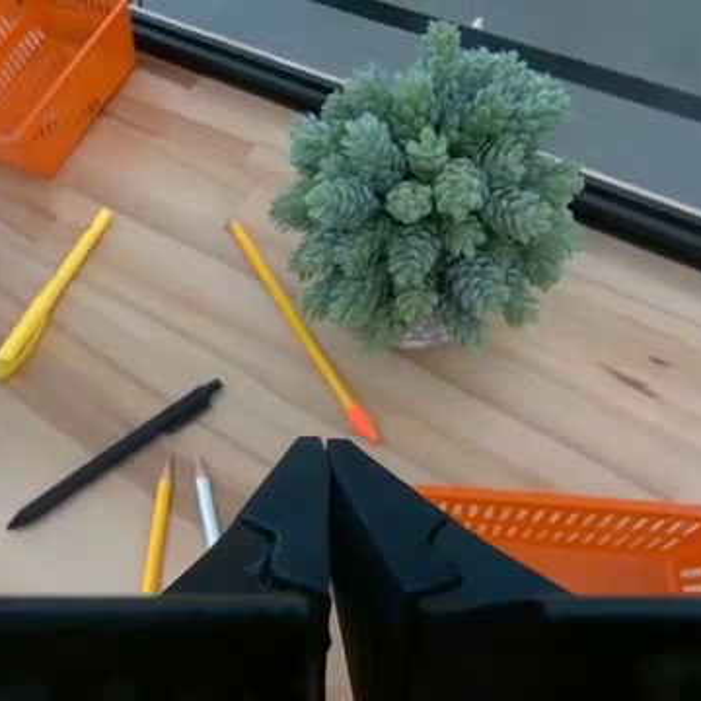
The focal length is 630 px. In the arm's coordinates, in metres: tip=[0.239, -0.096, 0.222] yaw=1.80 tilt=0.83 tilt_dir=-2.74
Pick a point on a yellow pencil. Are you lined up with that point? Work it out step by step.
Yellow pencil: at (16, 349)
Spot straight below the gripper: (381, 593)
Gap right in the picture ≈ -0.215 m
Gap up in the picture ≈ 0.147 m
Picture right, in the arm's axes = (cos(yaw), sin(yaw)) = (cos(1.80), sin(1.80)) = (-0.227, 0.974)
Picture up, in the arm's axes = (-sin(yaw), cos(yaw)) = (-0.974, -0.227)
Move = gap right * picture right + gap up * picture up = -0.215 * (-0.227, 0.974) + 0.147 * (-0.974, -0.227) = (-0.094, -0.243) m
New position = tip + move = (0.239, -0.096) + (-0.094, -0.243) = (0.145, -0.339) m
Length of the move = sqrt((-0.094)^2 + (-0.243)^2) = 0.261 m
Lined up (within 0.02 m)? 0.261 >= 0.02, so no
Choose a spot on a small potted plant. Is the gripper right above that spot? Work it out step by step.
Small potted plant: at (423, 203)
Spot straight below the gripper: (381, 593)
Gap right in the picture ≈ 0.031 m
Gap up in the picture ≈ 0.134 m
Picture right, in the arm's axes = (cos(yaw), sin(yaw)) = (cos(1.80), sin(1.80)) = (-0.227, 0.974)
Picture up, in the arm's axes = (-sin(yaw), cos(yaw)) = (-0.974, -0.227)
Move = gap right * picture right + gap up * picture up = 0.031 * (-0.227, 0.974) + 0.134 * (-0.974, -0.227) = (-0.138, 0.000) m
New position = tip + move = (0.239, -0.096) + (-0.138, 0.000) = (0.101, -0.096) m
Length of the move = sqrt((-0.138)^2 + 0.000^2) = 0.138 m
Lined up (within 0.02 m)? 0.138 >= 0.02, so no
